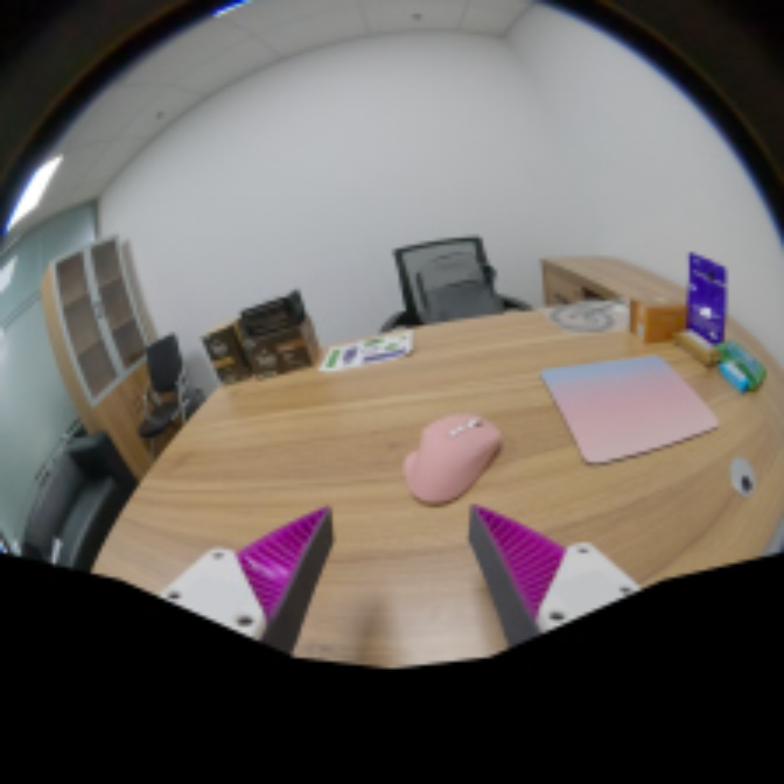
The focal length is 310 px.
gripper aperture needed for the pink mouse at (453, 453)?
For the pink mouse at (453, 453), the width is 6.8 cm.
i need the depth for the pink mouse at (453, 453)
In this image, the depth of the pink mouse at (453, 453) is roughly 29.3 cm.
